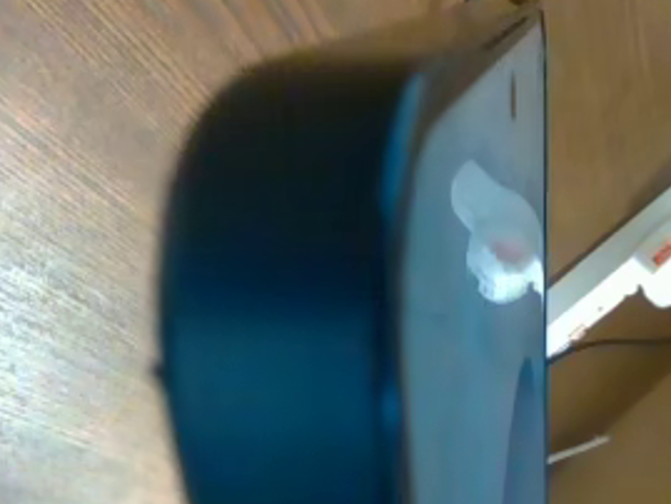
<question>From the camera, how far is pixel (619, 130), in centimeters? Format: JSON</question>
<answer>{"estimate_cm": 48.3}</answer>
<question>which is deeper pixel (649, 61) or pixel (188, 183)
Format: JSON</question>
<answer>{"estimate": "pixel (649, 61)"}</answer>
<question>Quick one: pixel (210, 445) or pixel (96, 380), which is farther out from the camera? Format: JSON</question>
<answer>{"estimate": "pixel (96, 380)"}</answer>
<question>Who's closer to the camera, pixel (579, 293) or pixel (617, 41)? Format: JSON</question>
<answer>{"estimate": "pixel (617, 41)"}</answer>
